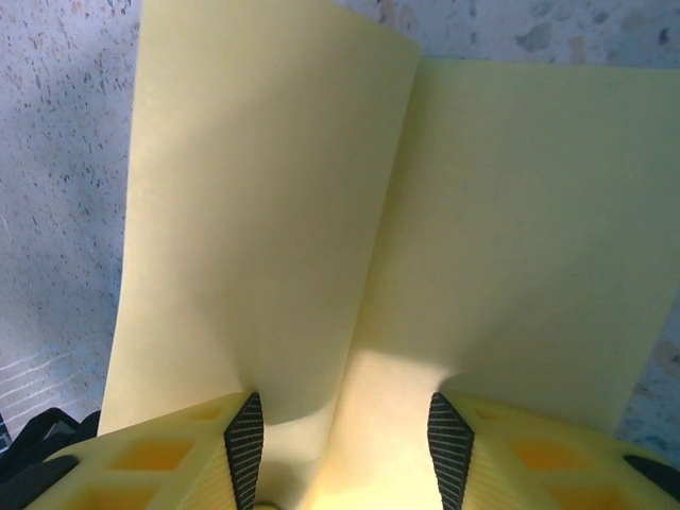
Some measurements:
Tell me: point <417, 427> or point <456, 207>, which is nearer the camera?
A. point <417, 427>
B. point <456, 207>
B
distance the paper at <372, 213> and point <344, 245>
0.8 centimeters.
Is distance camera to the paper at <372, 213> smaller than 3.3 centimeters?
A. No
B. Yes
A
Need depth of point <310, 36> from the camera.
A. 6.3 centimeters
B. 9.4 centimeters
A
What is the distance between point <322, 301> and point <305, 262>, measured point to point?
1.0 centimeters.
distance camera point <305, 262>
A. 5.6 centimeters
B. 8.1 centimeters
B
